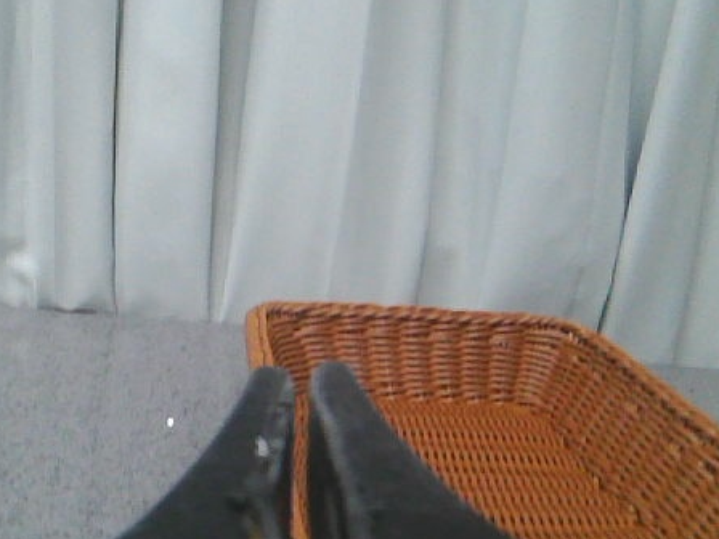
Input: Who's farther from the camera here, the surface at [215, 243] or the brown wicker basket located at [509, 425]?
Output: the surface at [215, 243]
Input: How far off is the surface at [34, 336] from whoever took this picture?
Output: approx. 0.599 metres
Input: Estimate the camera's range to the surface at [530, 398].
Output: approx. 0.560 metres
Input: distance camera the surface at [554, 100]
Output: approx. 0.645 metres
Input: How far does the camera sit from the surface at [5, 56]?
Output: approx. 0.606 metres
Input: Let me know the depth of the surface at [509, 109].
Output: approx. 0.665 metres
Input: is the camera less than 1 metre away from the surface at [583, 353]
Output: yep
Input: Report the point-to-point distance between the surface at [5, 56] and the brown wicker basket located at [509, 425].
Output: approx. 0.470 metres
